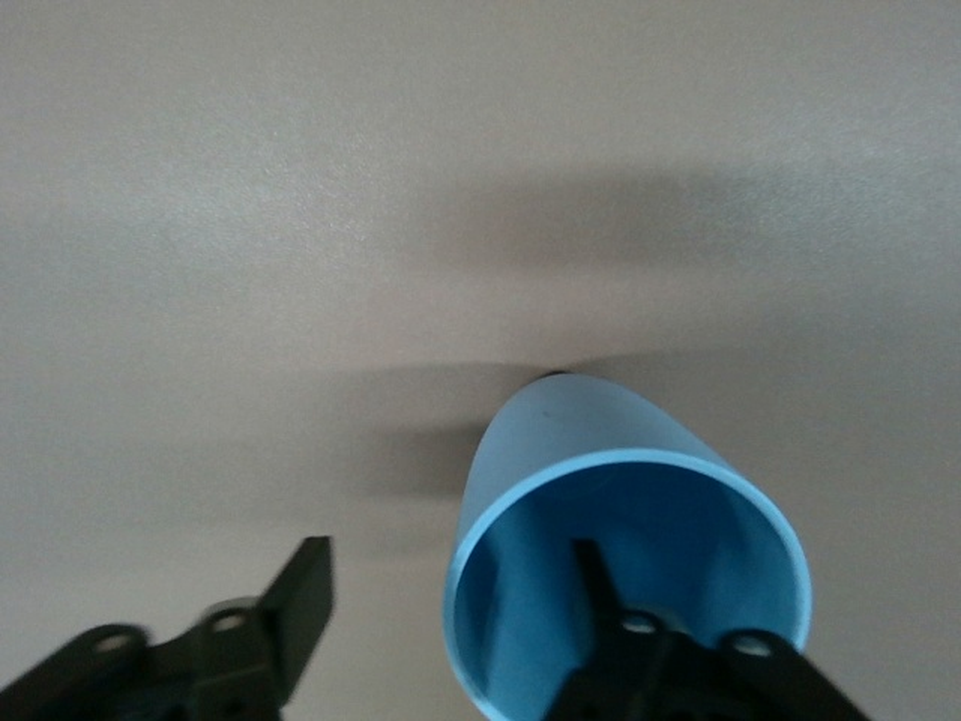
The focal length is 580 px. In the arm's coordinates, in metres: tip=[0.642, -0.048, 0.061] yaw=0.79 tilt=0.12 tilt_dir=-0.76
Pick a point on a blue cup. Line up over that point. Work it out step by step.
Blue cup: pixel (578, 458)
Spot straight below the gripper: (457, 497)
Offset right in the picture ≈ 0.029 m
Offset up in the picture ≈ 0.055 m
Picture right, in the arm's axes = (cos(yaw), sin(yaw)) = (cos(0.79), sin(0.79)) = (0.704, 0.710)
Picture up, in the arm's axes = (-sin(yaw), cos(yaw)) = (-0.710, 0.704)
Move = offset right × picture right + offset up × picture up = 0.029 × (0.704, 0.710) + 0.055 × (-0.710, 0.704) = (-0.019, 0.059) m
Goal = tip + move = (0.642, -0.048) + (-0.019, 0.059) = (0.623, 0.011) m
Length of the move = √((-0.019)² + 0.059²) = 0.062 m
Lined up to begin with (within 0.02 m)? 0.062 ≥ 0.02, so no
